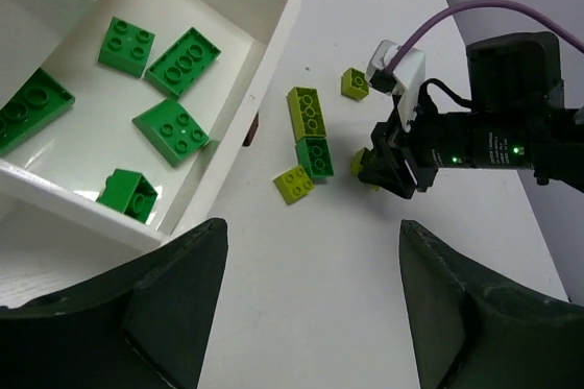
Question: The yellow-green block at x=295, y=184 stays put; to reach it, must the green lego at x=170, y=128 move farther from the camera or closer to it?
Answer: Farther.

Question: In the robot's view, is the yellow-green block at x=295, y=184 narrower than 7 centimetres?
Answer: Yes.

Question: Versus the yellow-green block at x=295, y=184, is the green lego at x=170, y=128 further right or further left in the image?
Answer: Left.

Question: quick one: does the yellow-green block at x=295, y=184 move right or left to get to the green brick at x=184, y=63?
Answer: Left.

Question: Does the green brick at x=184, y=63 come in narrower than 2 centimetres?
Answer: No.

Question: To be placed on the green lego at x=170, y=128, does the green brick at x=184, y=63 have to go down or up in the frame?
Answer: Down.

